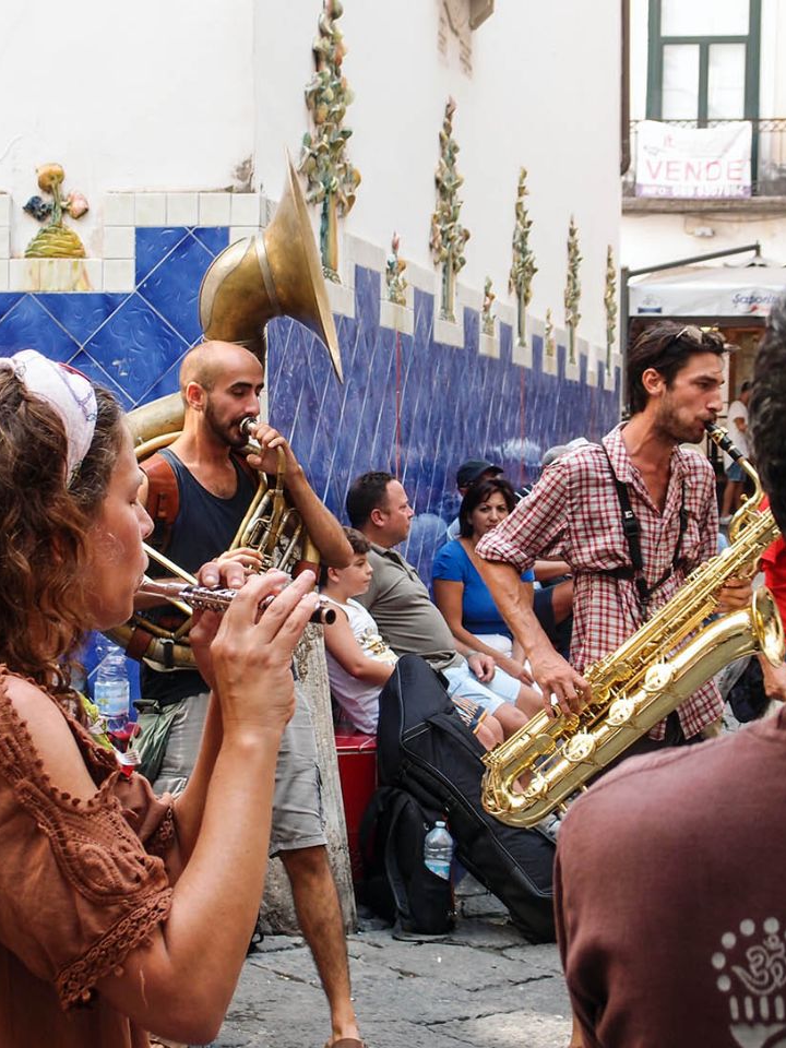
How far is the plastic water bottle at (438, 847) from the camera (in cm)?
588.7
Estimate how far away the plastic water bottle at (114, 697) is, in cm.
595.7
